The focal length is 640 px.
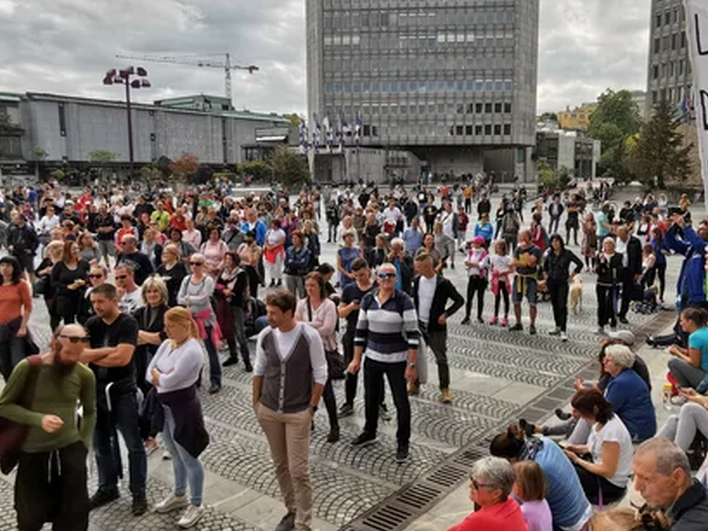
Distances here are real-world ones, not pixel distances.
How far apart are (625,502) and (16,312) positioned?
691 centimetres

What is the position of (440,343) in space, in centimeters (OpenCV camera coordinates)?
(109, 97, 782)

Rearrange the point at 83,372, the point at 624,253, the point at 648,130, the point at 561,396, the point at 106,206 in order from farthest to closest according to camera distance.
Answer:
the point at 648,130
the point at 106,206
the point at 624,253
the point at 561,396
the point at 83,372

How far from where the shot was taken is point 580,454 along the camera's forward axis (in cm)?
498

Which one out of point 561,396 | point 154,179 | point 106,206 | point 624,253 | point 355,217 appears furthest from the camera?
point 154,179

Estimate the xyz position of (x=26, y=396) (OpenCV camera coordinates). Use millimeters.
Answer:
(-2227, 906, 4567)

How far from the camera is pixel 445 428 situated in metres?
7.05

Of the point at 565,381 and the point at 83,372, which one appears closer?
the point at 83,372

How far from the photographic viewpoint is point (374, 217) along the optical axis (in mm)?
18631

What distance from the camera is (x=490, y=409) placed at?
24.7 ft

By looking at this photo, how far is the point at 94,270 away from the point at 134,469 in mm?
3208

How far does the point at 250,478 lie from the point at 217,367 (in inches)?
107

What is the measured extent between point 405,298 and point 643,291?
7.34 m

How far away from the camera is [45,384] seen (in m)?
4.59

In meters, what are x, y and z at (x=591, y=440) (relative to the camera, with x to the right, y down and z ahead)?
(1.90, 1.40, 4.94)

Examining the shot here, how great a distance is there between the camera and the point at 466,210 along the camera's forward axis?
25.0 metres

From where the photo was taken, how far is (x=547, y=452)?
170 inches

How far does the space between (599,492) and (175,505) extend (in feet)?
11.5

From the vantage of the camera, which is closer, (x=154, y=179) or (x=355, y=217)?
(x=355, y=217)

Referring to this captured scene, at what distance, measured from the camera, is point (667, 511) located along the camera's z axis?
2.86 meters

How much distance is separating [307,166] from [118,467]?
231 ft

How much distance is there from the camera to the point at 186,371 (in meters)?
5.16
